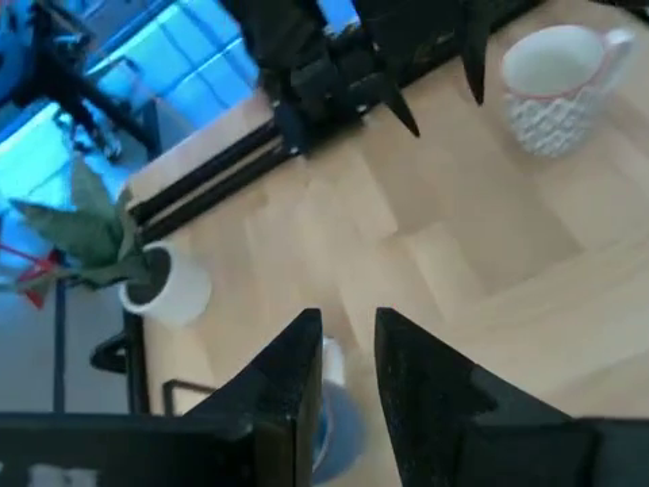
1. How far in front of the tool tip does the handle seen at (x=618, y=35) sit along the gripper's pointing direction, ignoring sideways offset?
approximately 12.3 in
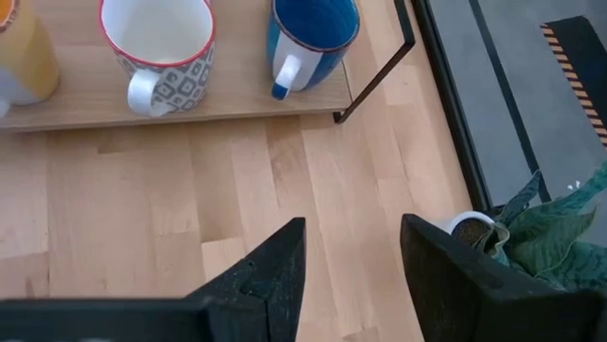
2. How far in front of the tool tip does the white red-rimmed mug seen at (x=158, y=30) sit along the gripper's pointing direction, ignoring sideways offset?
approximately 7.7 in
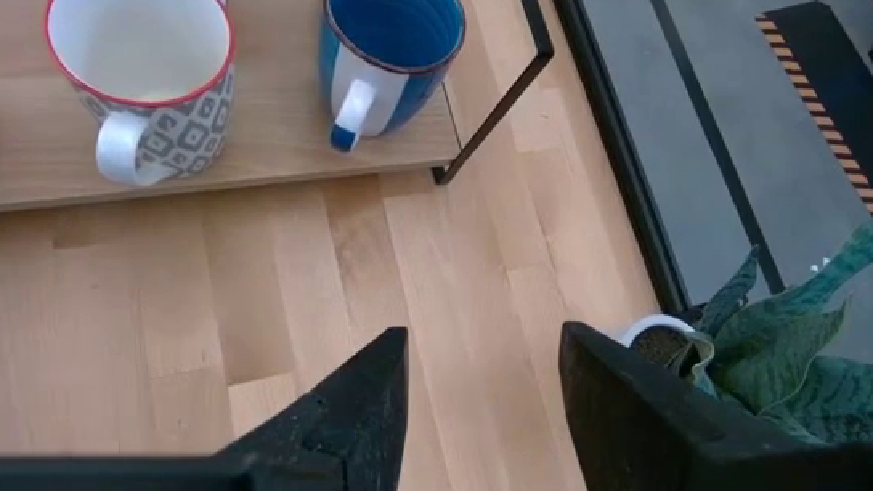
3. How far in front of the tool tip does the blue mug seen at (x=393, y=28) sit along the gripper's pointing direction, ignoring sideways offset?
approximately 11.3 in
